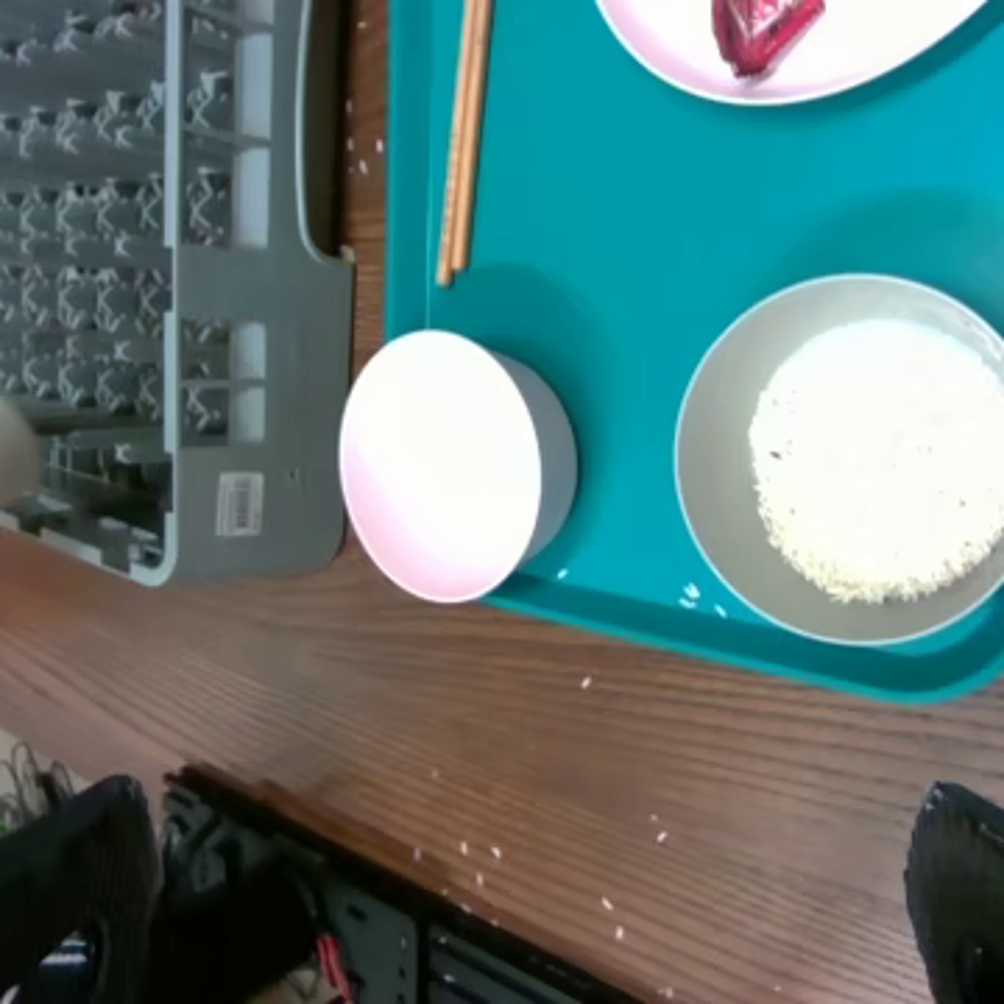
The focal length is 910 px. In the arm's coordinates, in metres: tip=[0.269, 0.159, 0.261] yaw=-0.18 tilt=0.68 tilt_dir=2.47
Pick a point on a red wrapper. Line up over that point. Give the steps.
Red wrapper: at (743, 40)
Spot straight below the gripper: (971, 531)
Offset right in the picture ≈ -0.089 m
Offset up in the picture ≈ 0.174 m
Picture right, in the arm's axes = (cos(yaw), sin(yaw)) = (cos(-0.18), sin(-0.18)) = (0.984, -0.179)
Picture up, in the arm's axes = (-sin(yaw), cos(yaw)) = (0.179, 0.984)
Move = offset right · picture right + offset up · picture up = -0.089 · (0.984, -0.179) + 0.174 · (0.179, 0.984) = (-0.056, 0.187) m
Goal = tip + move = (0.269, 0.159) + (-0.056, 0.187) = (0.213, 0.346) m
Distance to move = √((-0.056)² + 0.187²) = 0.195 m
Already lined up (within 0.02 m)? 0.195 ≥ 0.02, so no
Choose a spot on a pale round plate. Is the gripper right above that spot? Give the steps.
Pale round plate: at (824, 68)
Spot straight below the gripper: (971, 531)
Offset right in the picture ≈ -0.058 m
Offset up in the picture ≈ 0.159 m
Picture right, in the arm's axes = (cos(yaw), sin(yaw)) = (cos(-0.18), sin(-0.18)) = (0.984, -0.179)
Picture up, in the arm's axes = (-sin(yaw), cos(yaw)) = (0.179, 0.984)
Move = offset right · picture right + offset up · picture up = -0.058 · (0.984, -0.179) + 0.159 · (0.179, 0.984) = (-0.029, 0.167) m
Goal = tip + move = (0.269, 0.159) + (-0.029, 0.167) = (0.240, 0.326) m
Distance to move = √((-0.029)² + 0.167²) = 0.169 m
Lined up (within 0.02 m)? 0.169 ≥ 0.02, so no
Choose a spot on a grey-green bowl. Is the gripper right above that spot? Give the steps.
Grey-green bowl: at (835, 302)
Spot straight below the gripper: (971, 531)
Offset right in the picture ≈ -0.046 m
Offset up in the picture ≈ 0.076 m
Picture right, in the arm's axes = (cos(yaw), sin(yaw)) = (cos(-0.18), sin(-0.18)) = (0.984, -0.179)
Picture up, in the arm's axes = (-sin(yaw), cos(yaw)) = (0.179, 0.984)
Move = offset right · picture right + offset up · picture up = -0.046 · (0.984, -0.179) + 0.076 · (0.179, 0.984) = (-0.032, 0.083) m
Goal = tip + move = (0.269, 0.159) + (-0.032, 0.083) = (0.237, 0.242) m
Distance to move = √((-0.032)² + 0.083²) = 0.089 m
Lined up (within 0.02 m)? 0.089 ≥ 0.02, so no
